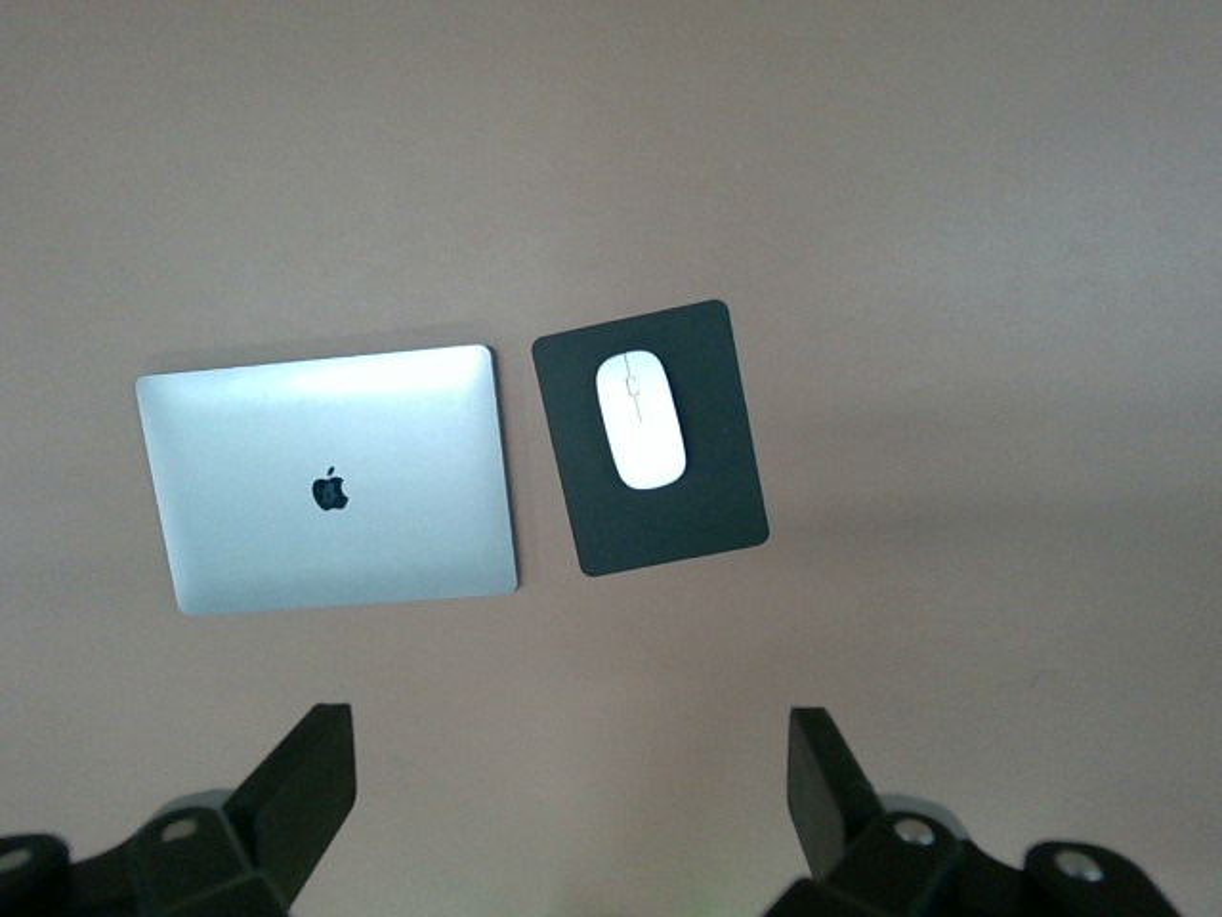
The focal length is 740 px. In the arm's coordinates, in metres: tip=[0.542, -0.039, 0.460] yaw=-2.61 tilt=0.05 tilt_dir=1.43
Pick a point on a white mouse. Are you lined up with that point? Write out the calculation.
White mouse: pixel (634, 386)
Going straight down, the gripper lands at: (621, 474)
Error right in the image ~ 0.012 m
Error up in the image ~ 0.072 m
Image right, in the arm's axes = (cos(yaw), sin(yaw)) = (cos(-2.61), sin(-2.61)) = (-0.862, -0.507)
Image up, in the arm's axes = (-sin(yaw), cos(yaw)) = (0.507, -0.862)
Move = error right * image right + error up * image up = 0.012 * (-0.862, -0.507) + 0.072 * (0.507, -0.862) = (0.026, -0.068) m
Target = tip + move = (0.542, -0.039) + (0.026, -0.068) = (0.568, -0.107) m
Distance to move = sqrt(0.026**2 + (-0.068)**2) = 0.073 m
Lined up (within 0.02 m)? 0.073 >= 0.02, so no
